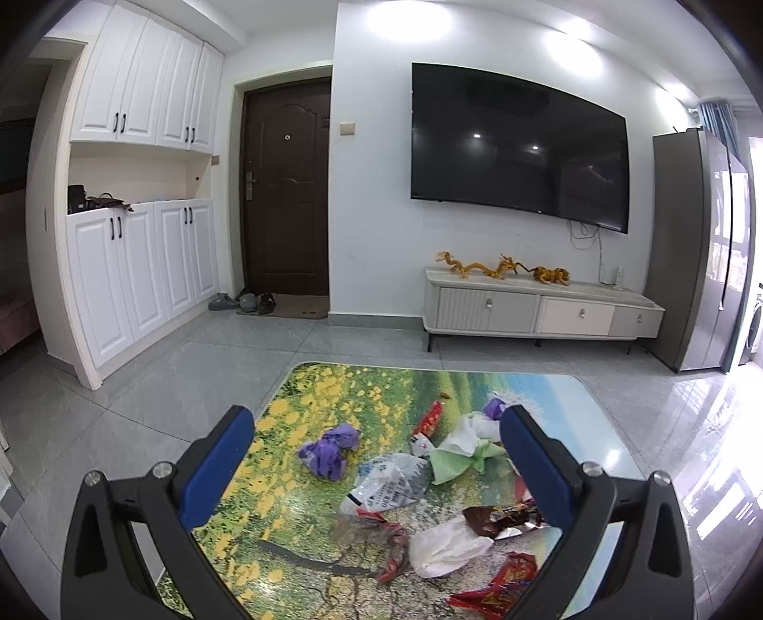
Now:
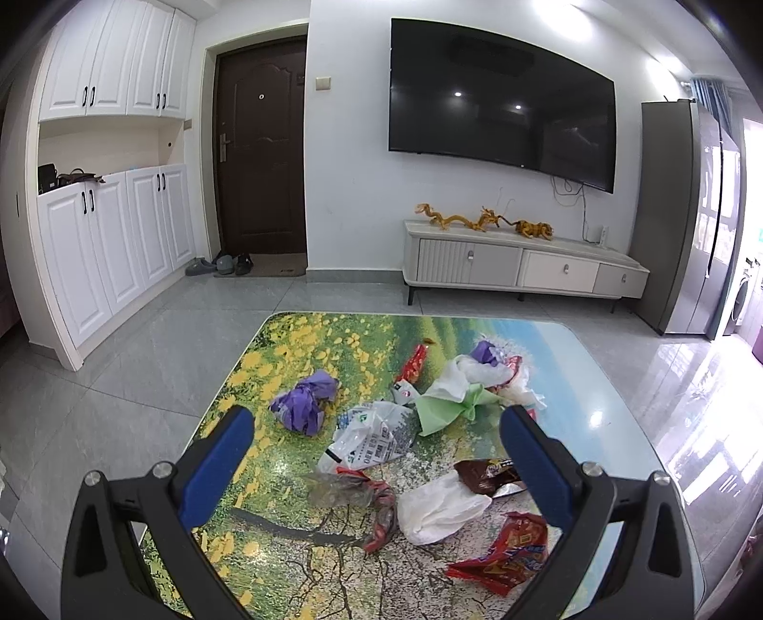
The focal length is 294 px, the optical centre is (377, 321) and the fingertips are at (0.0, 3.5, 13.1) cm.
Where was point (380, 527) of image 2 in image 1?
[393, 562]
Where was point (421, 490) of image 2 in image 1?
[431, 531]
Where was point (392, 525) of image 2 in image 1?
[403, 560]
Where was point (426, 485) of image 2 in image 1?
[436, 527]
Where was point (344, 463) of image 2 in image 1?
[364, 506]
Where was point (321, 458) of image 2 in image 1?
[343, 500]
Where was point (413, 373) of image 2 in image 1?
[429, 427]
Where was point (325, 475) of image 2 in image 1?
[347, 516]
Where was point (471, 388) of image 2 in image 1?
[480, 443]
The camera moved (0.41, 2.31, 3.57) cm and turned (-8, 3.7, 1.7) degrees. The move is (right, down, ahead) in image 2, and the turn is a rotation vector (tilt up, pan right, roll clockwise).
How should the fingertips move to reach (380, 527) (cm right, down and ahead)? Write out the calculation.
In image 1: (393, 562)
Lens distortion: too large to triangulate
Depth by eye ≈ 19.3 cm
Right of the camera ≈ 0.3 cm
Down from the camera ≈ 16.6 cm
Offset = (right, down, depth) − fingertips = (0.3, 16.6, 19.3) − (0.0, 3.5, 13.1) = (0.3, 13.1, 6.2) cm
Between the fingers? no
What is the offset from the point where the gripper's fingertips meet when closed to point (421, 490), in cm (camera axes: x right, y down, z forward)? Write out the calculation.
In image 1: (431, 531)
Lens distortion: too large to triangulate
Depth by eye ≈ 20.9 cm
Right of the camera ≈ 3.6 cm
Down from the camera ≈ 13.8 cm
Offset = (right, down, depth) − fingertips = (3.6, 13.8, 20.9) − (0.0, 3.5, 13.1) = (3.6, 10.3, 7.8) cm
Between the fingers? no
